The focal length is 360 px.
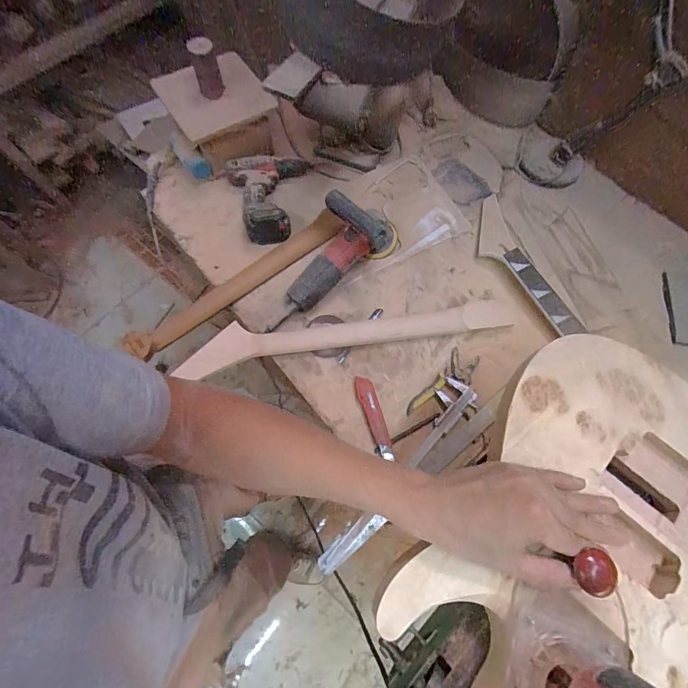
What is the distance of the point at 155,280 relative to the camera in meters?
1.507

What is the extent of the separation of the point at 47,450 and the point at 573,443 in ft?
1.370

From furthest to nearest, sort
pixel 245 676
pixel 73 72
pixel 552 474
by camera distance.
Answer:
pixel 73 72, pixel 245 676, pixel 552 474

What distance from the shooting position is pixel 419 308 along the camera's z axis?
2.494 ft

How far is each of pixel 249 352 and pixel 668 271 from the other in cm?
89.1

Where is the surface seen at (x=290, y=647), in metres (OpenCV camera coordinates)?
(-0.165, 0.927, 1.108)

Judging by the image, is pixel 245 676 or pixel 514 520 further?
pixel 245 676

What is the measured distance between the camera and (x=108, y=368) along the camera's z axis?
0.259m

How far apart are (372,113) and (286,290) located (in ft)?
1.245

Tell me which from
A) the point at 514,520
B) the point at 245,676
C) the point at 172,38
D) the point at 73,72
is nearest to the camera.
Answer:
the point at 514,520

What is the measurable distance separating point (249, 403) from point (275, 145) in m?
0.760

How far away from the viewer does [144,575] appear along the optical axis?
32.2 cm

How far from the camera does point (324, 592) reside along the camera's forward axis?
1.154 m

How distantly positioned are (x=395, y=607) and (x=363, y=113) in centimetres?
77.2

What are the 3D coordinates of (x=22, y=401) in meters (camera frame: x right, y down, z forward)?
(-0.184, 0.033, 0.208)

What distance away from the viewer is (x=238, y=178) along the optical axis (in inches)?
31.65

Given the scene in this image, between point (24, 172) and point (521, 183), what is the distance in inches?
72.07

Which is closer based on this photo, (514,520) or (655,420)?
(514,520)

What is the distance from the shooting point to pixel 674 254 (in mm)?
785

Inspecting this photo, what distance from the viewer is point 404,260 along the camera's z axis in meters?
0.778

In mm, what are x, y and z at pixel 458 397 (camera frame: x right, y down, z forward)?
(209, 99, 665)

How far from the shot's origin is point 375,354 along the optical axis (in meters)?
0.697
